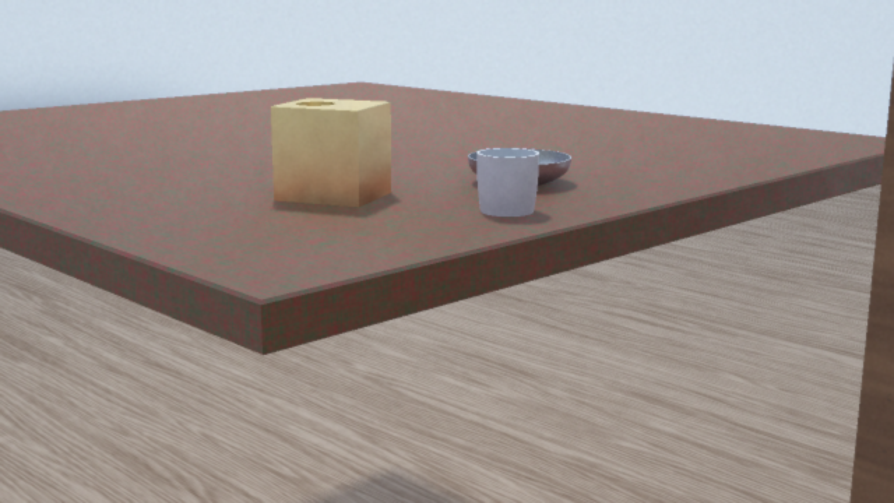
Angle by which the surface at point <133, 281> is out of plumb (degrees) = 0 degrees
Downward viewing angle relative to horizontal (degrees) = 14 degrees
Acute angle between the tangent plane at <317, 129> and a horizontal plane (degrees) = 90 degrees
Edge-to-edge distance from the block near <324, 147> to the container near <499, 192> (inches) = 3.2 in
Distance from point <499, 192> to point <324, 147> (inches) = 5.2 in
